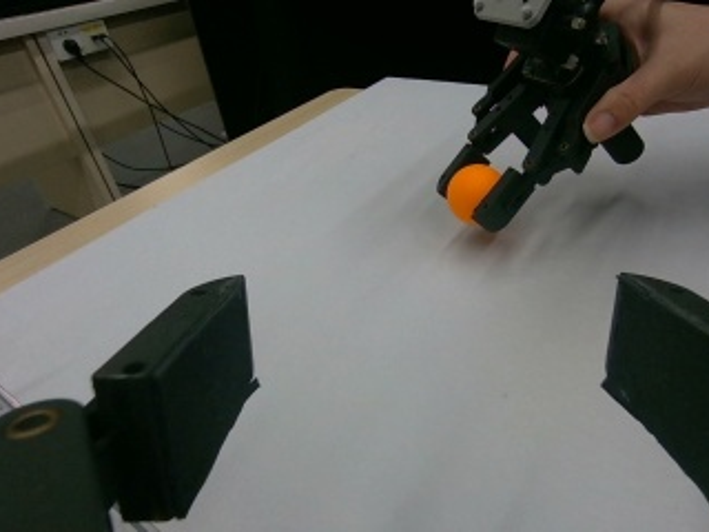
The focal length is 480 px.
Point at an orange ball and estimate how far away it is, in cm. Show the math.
Pixel: (473, 182)
Opposite edges: (456, 214), (481, 165)
Span in pixels = sqrt((481 - 456)**2 + (214 - 165)**2) = 55 px
Real span ~ 3.6 cm
Distance = focal length * real span / span in pixels = 480 * 3.6 / 55 = 31.4 cm
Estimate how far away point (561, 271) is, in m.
0.320
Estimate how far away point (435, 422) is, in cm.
23.5
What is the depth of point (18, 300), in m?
0.345
